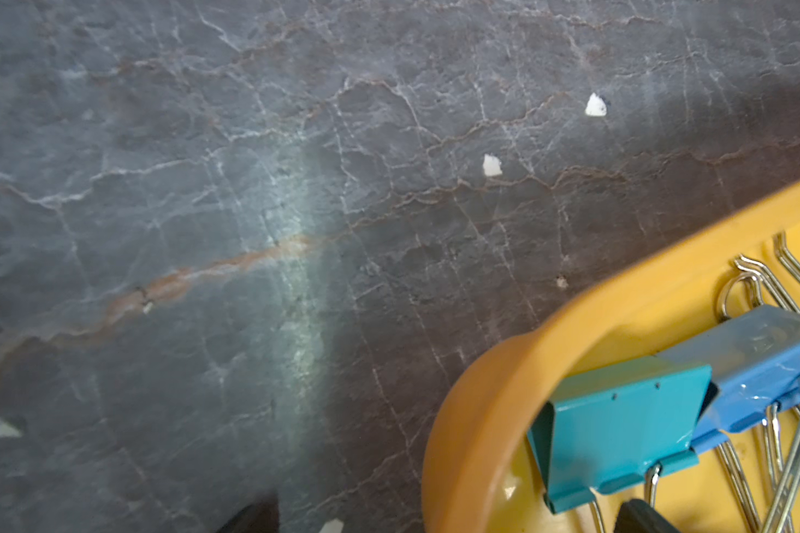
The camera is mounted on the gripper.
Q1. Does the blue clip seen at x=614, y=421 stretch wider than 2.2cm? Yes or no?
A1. yes

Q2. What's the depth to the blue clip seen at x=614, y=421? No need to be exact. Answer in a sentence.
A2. From the viewpoint of this photo, the blue clip seen at x=614, y=421 is 10cm away.

